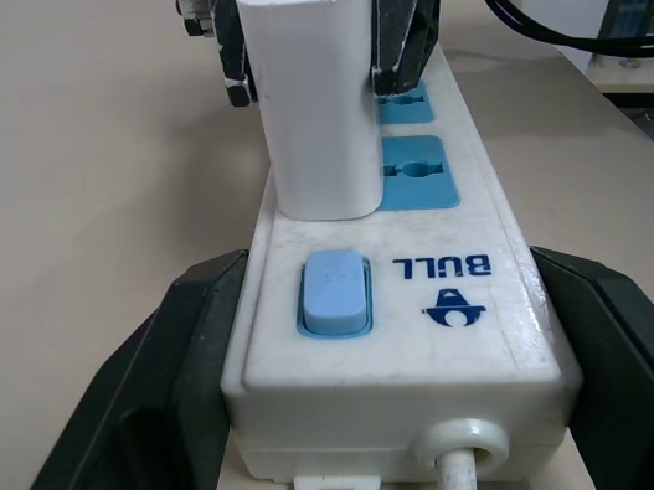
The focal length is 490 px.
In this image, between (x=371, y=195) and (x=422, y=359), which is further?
(x=371, y=195)

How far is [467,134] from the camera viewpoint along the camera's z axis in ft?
0.43

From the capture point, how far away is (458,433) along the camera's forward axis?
3.09 inches

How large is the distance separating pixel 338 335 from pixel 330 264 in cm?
1.4

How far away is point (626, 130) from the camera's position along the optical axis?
215 mm

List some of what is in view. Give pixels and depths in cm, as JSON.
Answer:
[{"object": "white charger", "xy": [314, 82], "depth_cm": 8.1}]

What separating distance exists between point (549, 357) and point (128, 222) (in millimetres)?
129

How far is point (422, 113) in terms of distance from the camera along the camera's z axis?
142 mm

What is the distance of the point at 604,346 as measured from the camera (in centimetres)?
7.1

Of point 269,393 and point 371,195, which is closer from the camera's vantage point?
point 269,393

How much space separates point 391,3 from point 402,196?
0.132 feet

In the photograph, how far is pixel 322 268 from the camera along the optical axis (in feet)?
0.29

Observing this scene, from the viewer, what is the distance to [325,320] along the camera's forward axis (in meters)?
0.08

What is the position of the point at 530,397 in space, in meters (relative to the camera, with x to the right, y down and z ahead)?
(0.031, 0.024, 0.075)

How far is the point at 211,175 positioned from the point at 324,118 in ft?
0.34

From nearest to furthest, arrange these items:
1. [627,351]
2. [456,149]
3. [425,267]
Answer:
[627,351]
[425,267]
[456,149]

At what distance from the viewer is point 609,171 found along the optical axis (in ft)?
0.61

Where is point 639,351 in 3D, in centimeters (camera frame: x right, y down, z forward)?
(4.2, 1.4, 6.5)
